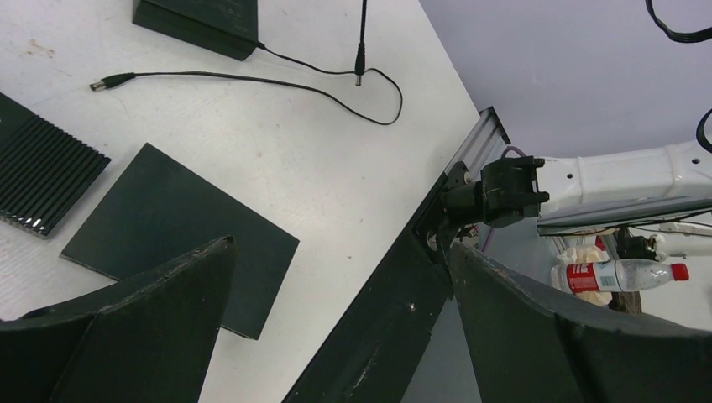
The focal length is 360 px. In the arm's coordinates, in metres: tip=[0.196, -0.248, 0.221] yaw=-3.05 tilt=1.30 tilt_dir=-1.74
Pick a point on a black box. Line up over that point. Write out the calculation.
Black box: at (213, 24)
Spot straight below the gripper: (176, 283)
Offset right in the picture ≈ -0.015 m (as if seen from straight overhead; perspective puts the point's pixel right of the landing spot)
Offset up in the picture ≈ 0.227 m
Picture right, in the arm's axes = (cos(yaw), sin(yaw)) = (cos(-3.05), sin(-3.05)) = (-0.996, -0.091)
Picture up, in the arm's axes = (-sin(yaw), cos(yaw)) = (0.091, -0.996)
Move = offset right * picture right + offset up * picture up = -0.015 * (-0.996, -0.091) + 0.227 * (0.091, -0.996) = (0.036, -0.225) m
Goal = tip + move = (0.196, -0.248) + (0.036, -0.225) = (0.232, -0.473) m
Length of the move = sqrt(0.036^2 + (-0.225)^2) = 0.228 m
Already lined up (within 0.02 m)? 0.228 >= 0.02, so no
